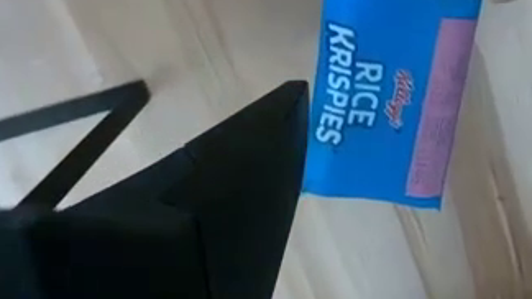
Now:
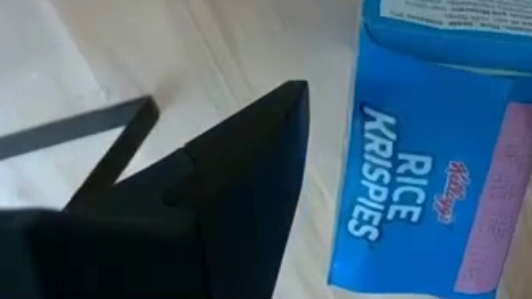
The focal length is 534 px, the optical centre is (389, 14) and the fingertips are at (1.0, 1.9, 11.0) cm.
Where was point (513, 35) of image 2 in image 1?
out of view
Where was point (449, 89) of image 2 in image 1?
[393, 6]
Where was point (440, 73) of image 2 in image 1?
out of view
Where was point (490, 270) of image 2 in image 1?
[433, 174]
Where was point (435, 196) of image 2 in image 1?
[386, 101]
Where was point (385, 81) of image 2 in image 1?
[346, 1]
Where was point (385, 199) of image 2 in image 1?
[345, 105]
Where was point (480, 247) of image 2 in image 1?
[424, 151]
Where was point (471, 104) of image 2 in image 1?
[413, 19]
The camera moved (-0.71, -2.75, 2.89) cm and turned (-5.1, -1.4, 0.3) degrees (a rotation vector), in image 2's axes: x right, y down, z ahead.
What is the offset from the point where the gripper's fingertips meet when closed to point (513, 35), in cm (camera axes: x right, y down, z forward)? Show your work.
In image 1: out of view, so can't triangulate
Depth by eye ≈ 10.4 cm
Right of the camera = (x − centre x) × depth ÷ focal length = (513 − 389) × 10.4 ÷ 534 = 2.4 cm
Down from the camera = (y − centre y) × depth ÷ focal length = (35 − 14) × 10.4 ÷ 534 = 0.4 cm
Offset = (right, down, depth) − fingertips = (2.4, 0.4, 10.4) − (1.0, 1.9, 11.0) = (1.4, -1.5, -0.6) cm
Would the fingertips close on that exact spot? maybe
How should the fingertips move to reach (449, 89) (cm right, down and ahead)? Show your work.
In image 1: (393, 6)
Lens distortion: small
Corrected for the turn = (393, 6) rotated by (5.1, 1.4, -0.3) degrees = (406, -42)
Parallax in y = -42 − 89 = -131 px
Pixels from centre = -42 − 14 = -56 px
Depth = (focal length × move down − pixels from centre × move ahead) ÷ parallax = (534 × (-2.75) − (-56) × 2.89) ÷ (-131) = (-1468.5 − (-161.84)) ÷ (-131) = -1306.66 ÷ (-131) = 10.0 cm
Right of the camera = (x − centre x) × depth ÷ focal length = (449 − 389) × 10.0 ÷ 534 = 1.1 cm
Down from the camera = (y − centre y) × depth ÷ focal length = (89 − 14) × 10.0 ÷ 534 = 1.4 cm
Offset = (right, down, depth) − fingertips = (1.1, 1.4, 10.0) − (1.0, 1.9, 11.0) = (0.1, -0.5, -1.0) cm
Would the fingertips close on that exact spot? yes
